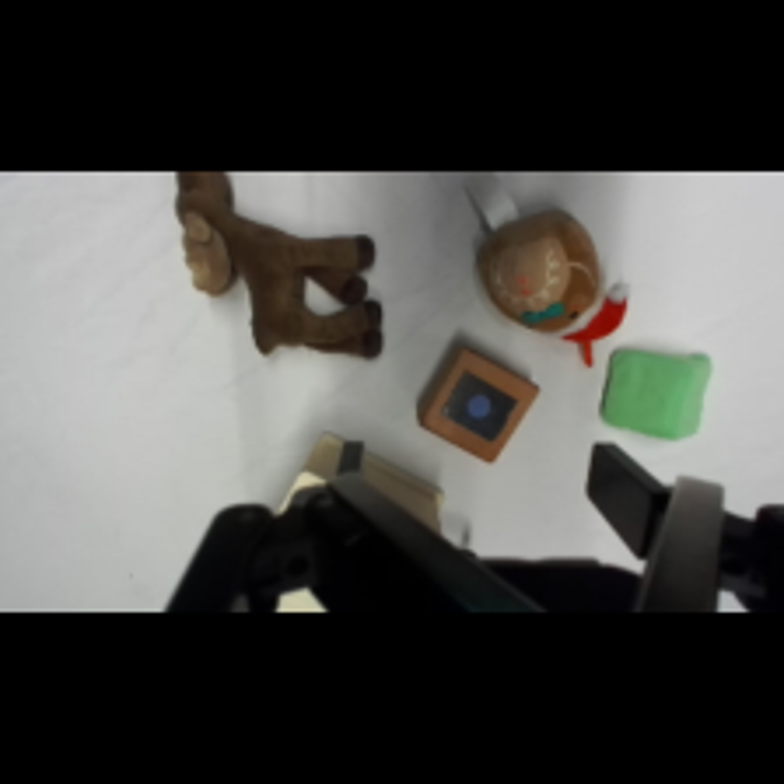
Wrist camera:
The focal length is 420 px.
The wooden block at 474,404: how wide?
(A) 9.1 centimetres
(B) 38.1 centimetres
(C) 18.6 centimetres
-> A
